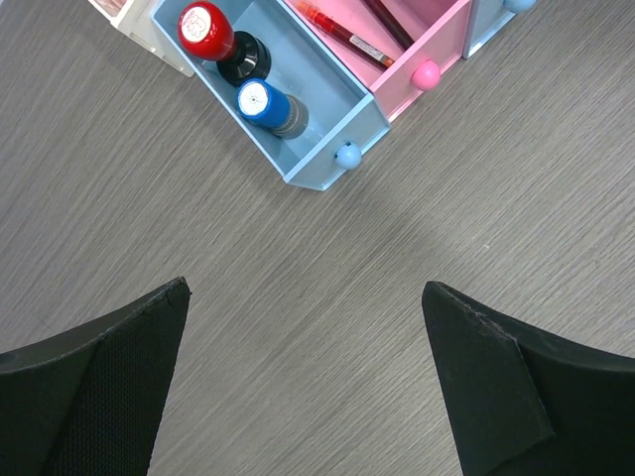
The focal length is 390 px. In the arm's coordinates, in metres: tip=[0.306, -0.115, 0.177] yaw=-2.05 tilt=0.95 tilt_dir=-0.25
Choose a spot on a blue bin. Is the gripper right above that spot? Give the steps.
Blue bin: pixel (327, 104)
Where the gripper would land: (375, 270)
Gap right in the image ≈ -0.035 m
Gap up in the image ≈ 0.133 m
Image right, in the arm's axes = (cos(yaw), sin(yaw)) = (cos(-2.05), sin(-2.05)) = (-0.461, -0.887)
Image up, in the arm's axes = (-sin(yaw), cos(yaw)) = (0.887, -0.461)
Move = gap right × image right + gap up × image up = -0.035 × (-0.461, -0.887) + 0.133 × (0.887, -0.461) = (0.134, -0.030) m
New position = tip + move = (0.306, -0.115) + (0.134, -0.030) = (0.440, -0.145) m
Length of the move = √(0.134² + (-0.030)²) = 0.137 m
Lined up (within 0.02 m)? 0.137 ≥ 0.02, so no
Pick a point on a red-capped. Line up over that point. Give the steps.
Red-capped: pixel (205, 30)
Where the gripper would land: (375, 270)
Gap right in the image ≈ -0.097 m
Gap up in the image ≈ 0.161 m
Image right, in the arm's axes = (cos(yaw), sin(yaw)) = (cos(-2.05), sin(-2.05)) = (-0.461, -0.887)
Image up, in the arm's axes = (-sin(yaw), cos(yaw)) = (0.887, -0.461)
Move = gap right × image right + gap up × image up = -0.097 × (-0.461, -0.887) + 0.161 × (0.887, -0.461) = (0.188, 0.012) m
New position = tip + move = (0.306, -0.115) + (0.188, 0.012) = (0.494, -0.103) m
Length of the move = √(0.188² + 0.012²) = 0.188 m
Lined up before moving (within 0.02 m)? 0.188 ≥ 0.02, so no
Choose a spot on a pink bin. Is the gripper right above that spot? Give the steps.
Pink bin: pixel (437, 41)
Where the gripper would land: (375, 270)
Gap right in the image ≈ 0.050 m
Gap up in the image ≈ 0.141 m
Image right, in the arm's axes = (cos(yaw), sin(yaw)) = (cos(-2.05), sin(-2.05)) = (-0.461, -0.887)
Image up, in the arm's axes = (-sin(yaw), cos(yaw)) = (0.887, -0.461)
Move = gap right × image right + gap up × image up = 0.050 × (-0.461, -0.887) + 0.141 × (0.887, -0.461) = (0.102, -0.109) m
New position = tip + move = (0.306, -0.115) + (0.102, -0.109) = (0.408, -0.224) m
Length of the move = √(0.102² + (-0.109)²) = 0.149 m
Lined up (within 0.02 m)? 0.149 ≥ 0.02, so no
